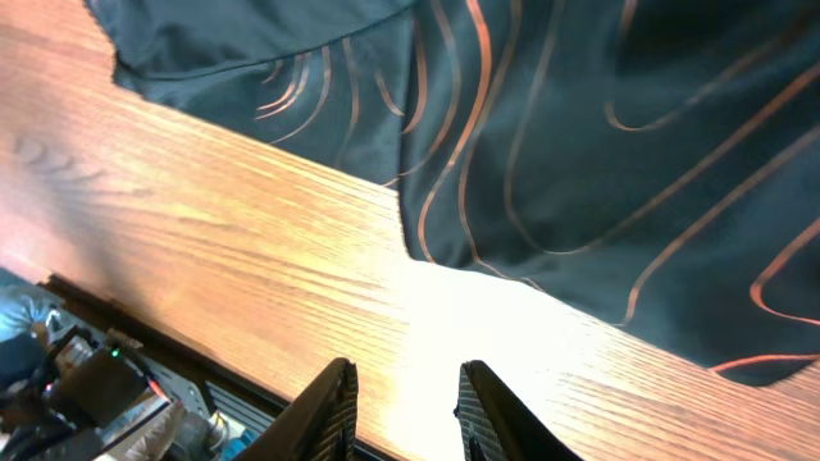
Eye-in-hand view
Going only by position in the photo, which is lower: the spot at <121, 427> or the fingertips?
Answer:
In the photo, the spot at <121, 427> appears lower than the fingertips.
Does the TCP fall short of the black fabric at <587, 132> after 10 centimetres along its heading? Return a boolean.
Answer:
false
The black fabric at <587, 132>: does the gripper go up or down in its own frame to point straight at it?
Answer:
Go up.
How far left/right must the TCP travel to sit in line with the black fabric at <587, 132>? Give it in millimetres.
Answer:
Maybe 56 millimetres right.
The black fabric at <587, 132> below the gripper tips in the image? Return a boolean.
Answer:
False.
